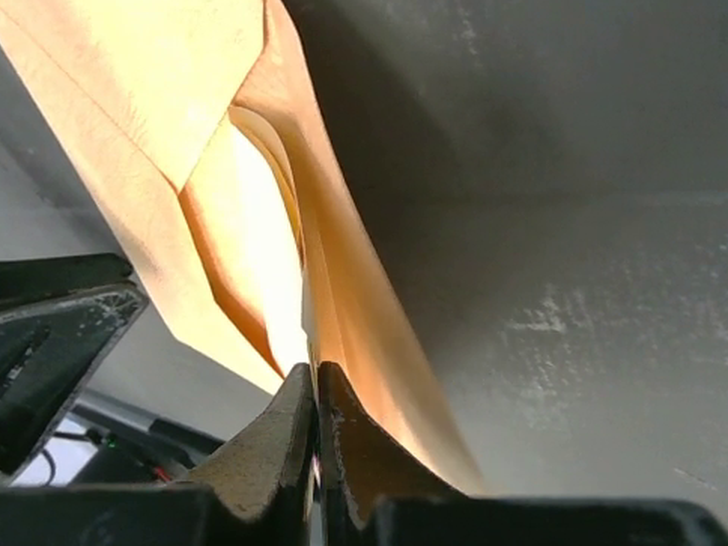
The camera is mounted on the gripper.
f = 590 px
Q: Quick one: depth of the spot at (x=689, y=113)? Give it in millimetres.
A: 93 millimetres
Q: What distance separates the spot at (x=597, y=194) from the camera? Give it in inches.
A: 4.3 inches
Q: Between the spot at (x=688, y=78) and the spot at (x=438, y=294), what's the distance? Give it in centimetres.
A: 7.9 centimetres
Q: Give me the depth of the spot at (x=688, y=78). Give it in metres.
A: 0.089 metres
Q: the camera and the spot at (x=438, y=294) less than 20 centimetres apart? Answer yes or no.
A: yes
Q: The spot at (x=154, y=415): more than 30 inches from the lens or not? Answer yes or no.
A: no
